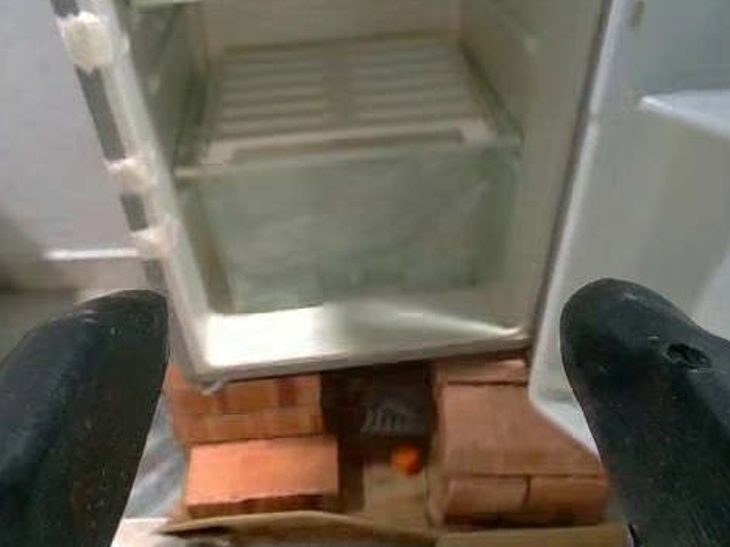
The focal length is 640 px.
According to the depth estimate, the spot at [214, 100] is 764mm from the camera.
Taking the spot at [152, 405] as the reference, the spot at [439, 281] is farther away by 755mm.
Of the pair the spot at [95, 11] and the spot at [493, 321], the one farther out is the spot at [493, 321].
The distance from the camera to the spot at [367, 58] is 829mm.
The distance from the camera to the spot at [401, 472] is 909mm.
